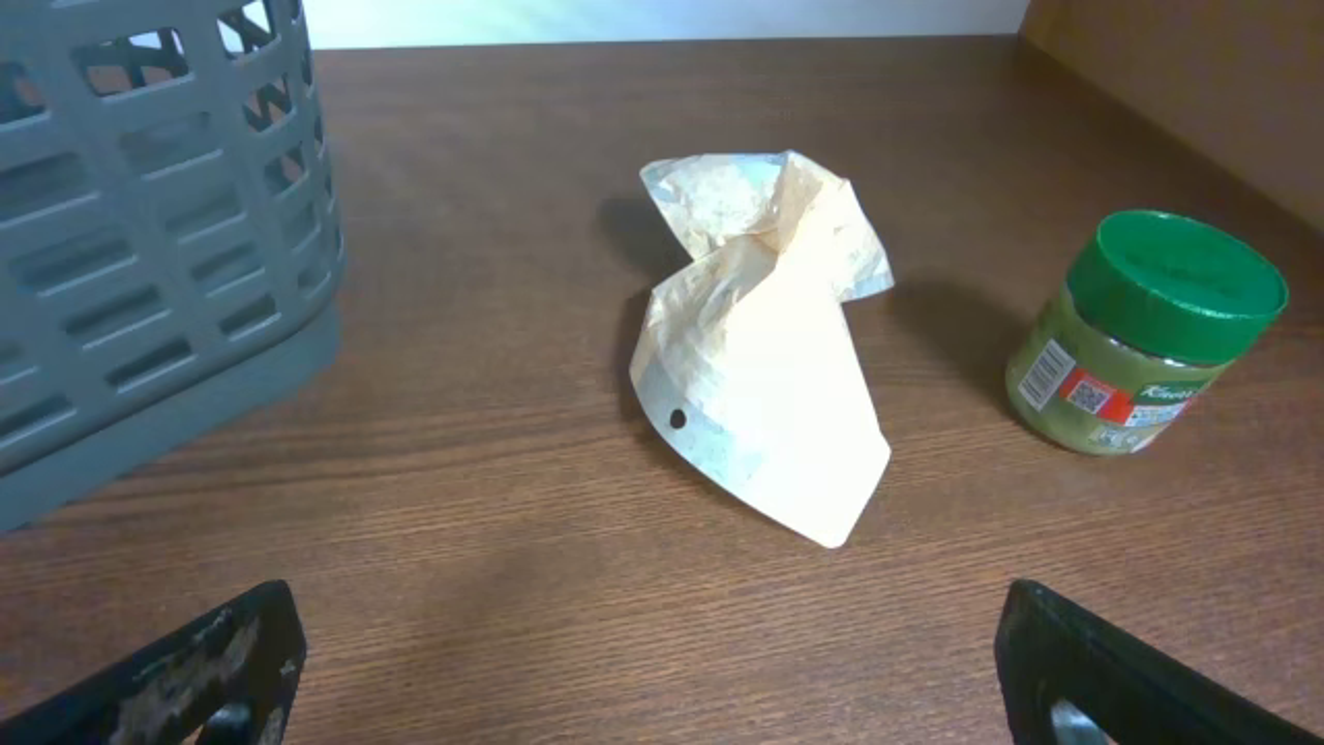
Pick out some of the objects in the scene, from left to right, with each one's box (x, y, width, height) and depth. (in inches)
1. gray plastic basket: [0, 0, 345, 530], 7.9 in
2. crumpled white paper: [631, 151, 263, 397], 9.4 in
3. green-lidded jar: [1005, 211, 284, 244], 9.4 in

